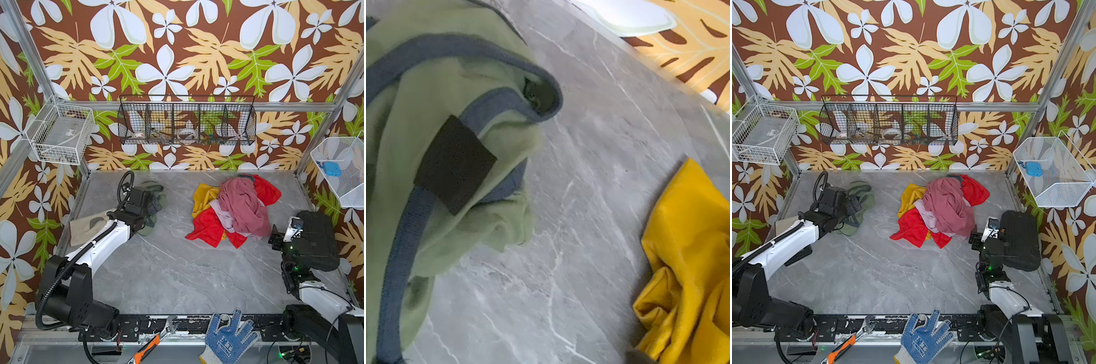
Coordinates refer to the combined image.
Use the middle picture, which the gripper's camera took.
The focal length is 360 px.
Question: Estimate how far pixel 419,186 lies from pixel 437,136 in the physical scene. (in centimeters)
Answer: ~2.6 centimeters

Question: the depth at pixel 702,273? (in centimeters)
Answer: ~36.6 centimeters

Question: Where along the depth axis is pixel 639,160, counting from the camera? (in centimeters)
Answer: ~40.0 centimeters

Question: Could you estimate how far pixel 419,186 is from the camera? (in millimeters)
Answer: ~174 millimeters

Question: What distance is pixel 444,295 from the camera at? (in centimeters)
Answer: ~24.5 centimeters

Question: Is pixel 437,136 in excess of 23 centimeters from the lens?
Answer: nope

